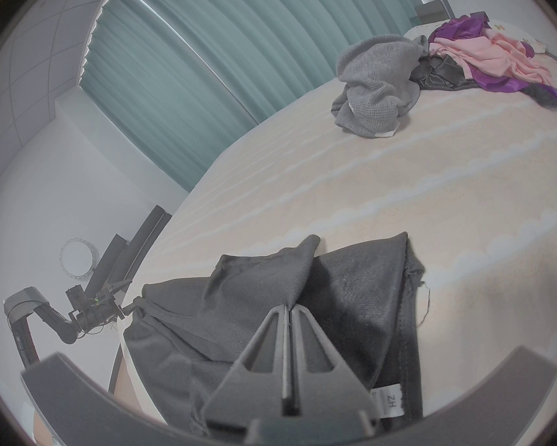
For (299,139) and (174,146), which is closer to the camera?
(299,139)

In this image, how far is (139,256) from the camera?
1.682 m

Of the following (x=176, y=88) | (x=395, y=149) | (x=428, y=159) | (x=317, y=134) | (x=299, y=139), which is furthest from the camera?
(x=176, y=88)

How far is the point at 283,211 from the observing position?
22.2 centimetres

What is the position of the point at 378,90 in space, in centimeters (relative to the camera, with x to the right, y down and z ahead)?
(12.1, -16.3, 15.1)

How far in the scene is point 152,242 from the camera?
1846 millimetres

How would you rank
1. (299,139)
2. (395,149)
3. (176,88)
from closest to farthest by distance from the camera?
(395,149), (299,139), (176,88)

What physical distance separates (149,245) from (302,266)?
7.769ft

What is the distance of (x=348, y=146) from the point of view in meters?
0.221

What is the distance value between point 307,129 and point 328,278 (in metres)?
0.381

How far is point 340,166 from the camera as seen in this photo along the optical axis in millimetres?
202

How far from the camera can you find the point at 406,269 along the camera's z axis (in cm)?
8.4

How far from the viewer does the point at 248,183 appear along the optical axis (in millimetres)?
381

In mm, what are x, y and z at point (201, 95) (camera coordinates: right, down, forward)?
(-743, -1202, 1275)

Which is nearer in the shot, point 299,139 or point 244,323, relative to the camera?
point 244,323

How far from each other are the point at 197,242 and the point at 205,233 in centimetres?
3.2

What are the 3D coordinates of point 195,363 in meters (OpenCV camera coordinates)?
(-0.083, 0.138, 0.125)

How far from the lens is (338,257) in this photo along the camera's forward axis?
11.7cm

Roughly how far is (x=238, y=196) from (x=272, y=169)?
0.096 meters

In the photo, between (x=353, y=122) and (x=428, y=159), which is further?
(x=353, y=122)

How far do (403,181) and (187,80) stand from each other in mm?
1916

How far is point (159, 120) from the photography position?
1.548m

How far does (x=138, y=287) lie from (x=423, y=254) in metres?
0.840
